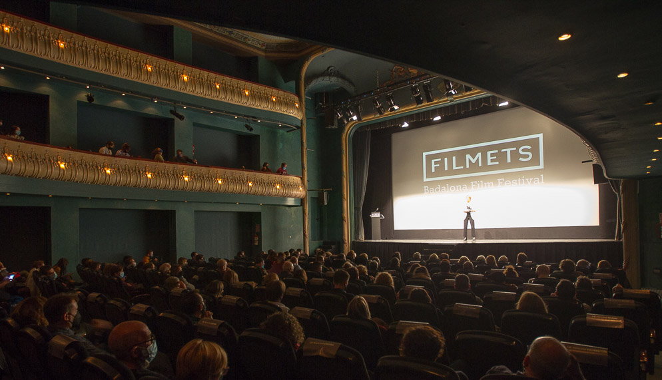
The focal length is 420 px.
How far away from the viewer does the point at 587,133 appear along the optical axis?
6.11m

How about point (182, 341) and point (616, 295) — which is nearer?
point (182, 341)

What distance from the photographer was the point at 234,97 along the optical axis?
14.8 meters

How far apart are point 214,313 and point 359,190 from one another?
1460 centimetres

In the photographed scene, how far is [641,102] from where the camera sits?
4.51 metres

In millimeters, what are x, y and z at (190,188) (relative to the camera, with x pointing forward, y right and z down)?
(13406, -4521, -64)

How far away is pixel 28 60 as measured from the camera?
10156 millimetres

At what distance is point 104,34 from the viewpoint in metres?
13.4

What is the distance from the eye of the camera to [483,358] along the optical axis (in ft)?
8.71

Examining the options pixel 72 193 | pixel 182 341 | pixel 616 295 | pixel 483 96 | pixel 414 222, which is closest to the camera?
pixel 182 341

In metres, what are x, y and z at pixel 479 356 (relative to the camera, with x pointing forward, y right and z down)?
(2.66, 0.95, 1.06)

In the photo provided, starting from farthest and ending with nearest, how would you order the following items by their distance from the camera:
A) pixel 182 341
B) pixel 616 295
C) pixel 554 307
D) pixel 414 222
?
1. pixel 414 222
2. pixel 616 295
3. pixel 554 307
4. pixel 182 341

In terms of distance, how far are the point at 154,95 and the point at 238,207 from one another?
511 cm

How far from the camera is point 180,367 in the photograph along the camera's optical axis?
1.92m

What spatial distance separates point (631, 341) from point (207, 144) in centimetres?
1546

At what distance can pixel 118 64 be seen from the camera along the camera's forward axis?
11.9 meters

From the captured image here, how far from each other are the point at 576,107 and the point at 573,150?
979 cm

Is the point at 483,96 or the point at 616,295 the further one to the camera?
the point at 483,96

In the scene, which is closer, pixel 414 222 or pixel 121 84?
pixel 121 84

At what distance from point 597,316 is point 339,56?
1591 cm

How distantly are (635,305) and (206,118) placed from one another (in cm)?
1437

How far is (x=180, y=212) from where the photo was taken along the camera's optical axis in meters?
14.2

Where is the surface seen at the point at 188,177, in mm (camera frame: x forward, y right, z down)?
(13352, -4567, -405)
